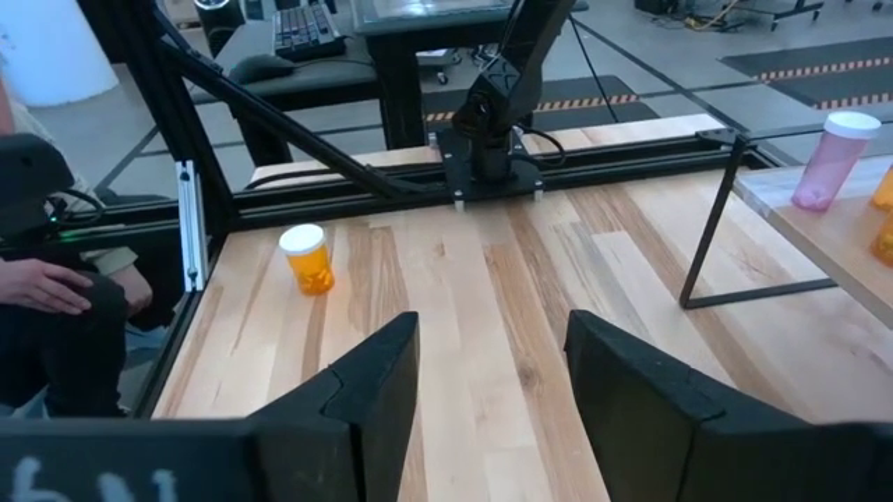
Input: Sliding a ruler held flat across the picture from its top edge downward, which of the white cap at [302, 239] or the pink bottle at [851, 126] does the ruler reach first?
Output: the pink bottle
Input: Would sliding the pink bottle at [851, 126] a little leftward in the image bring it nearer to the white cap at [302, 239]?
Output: yes
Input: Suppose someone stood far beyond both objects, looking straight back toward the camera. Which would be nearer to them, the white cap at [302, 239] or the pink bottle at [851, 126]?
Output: the white cap
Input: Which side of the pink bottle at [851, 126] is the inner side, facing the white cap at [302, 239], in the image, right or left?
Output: left
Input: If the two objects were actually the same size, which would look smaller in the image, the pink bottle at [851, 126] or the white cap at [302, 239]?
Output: the white cap
